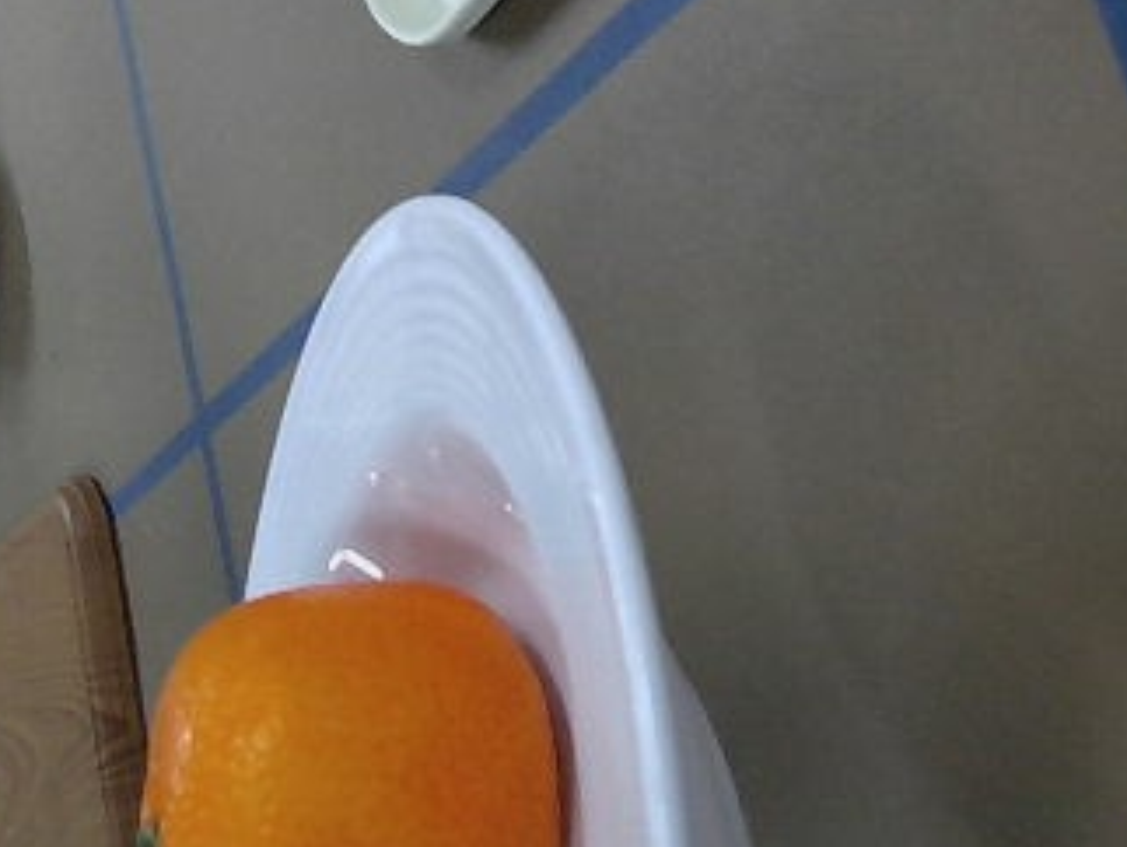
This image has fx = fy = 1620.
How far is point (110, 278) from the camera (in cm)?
65.5
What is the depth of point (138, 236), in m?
0.621
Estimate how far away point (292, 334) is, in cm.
49.9
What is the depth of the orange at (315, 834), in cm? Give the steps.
Actual size ≈ 5.2 cm
Endpoints: (141, 834), (561, 834)
Apparent size = 561 - 141 = 420 px
Depth = focal length · actual size / apparent size = 1620 · 5.2 / 420 = 20.1 cm
